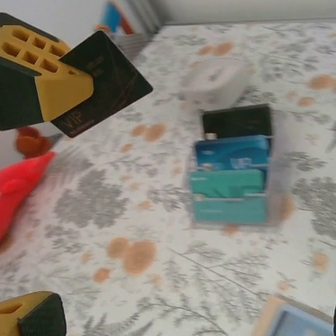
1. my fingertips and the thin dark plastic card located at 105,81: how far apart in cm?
19.1 cm
